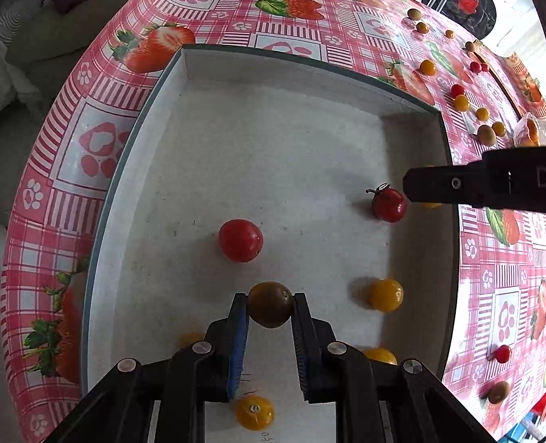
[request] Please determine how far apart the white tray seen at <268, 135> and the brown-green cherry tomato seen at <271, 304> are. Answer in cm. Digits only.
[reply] 11.2
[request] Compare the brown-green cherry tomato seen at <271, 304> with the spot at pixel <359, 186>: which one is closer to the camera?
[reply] brown-green cherry tomato seen at <271, 304>
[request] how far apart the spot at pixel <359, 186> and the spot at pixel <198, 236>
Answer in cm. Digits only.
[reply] 11.1
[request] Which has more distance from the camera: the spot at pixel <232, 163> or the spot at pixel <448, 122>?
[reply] spot at pixel <448, 122>
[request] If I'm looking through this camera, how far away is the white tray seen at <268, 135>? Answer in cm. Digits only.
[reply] 16.5
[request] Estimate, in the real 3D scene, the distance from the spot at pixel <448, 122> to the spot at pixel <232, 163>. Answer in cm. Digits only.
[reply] 23.6
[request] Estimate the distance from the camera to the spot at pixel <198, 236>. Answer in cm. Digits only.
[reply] 14.2
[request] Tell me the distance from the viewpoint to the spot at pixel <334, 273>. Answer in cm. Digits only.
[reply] 14.6
